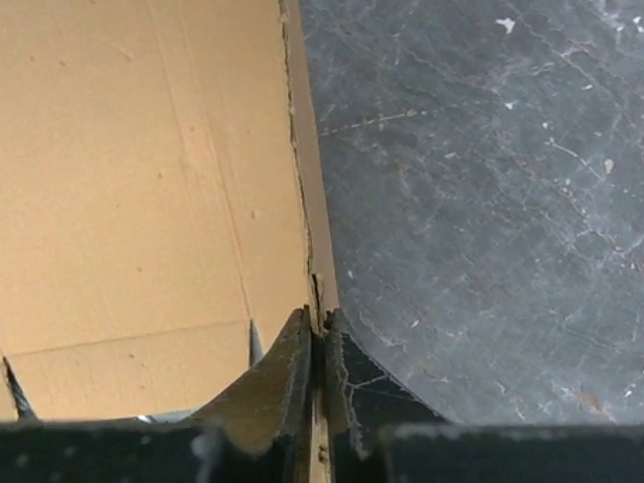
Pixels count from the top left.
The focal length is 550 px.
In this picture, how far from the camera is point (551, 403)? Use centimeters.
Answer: Looks like 41.0 cm.
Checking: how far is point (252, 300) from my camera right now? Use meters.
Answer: The depth is 0.378 m.
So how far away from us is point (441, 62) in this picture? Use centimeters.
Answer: That's 32.8 cm.
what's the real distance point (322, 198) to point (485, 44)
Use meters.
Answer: roughly 0.133 m
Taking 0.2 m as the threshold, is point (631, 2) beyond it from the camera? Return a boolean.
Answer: True
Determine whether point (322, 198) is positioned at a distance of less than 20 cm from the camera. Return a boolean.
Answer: False
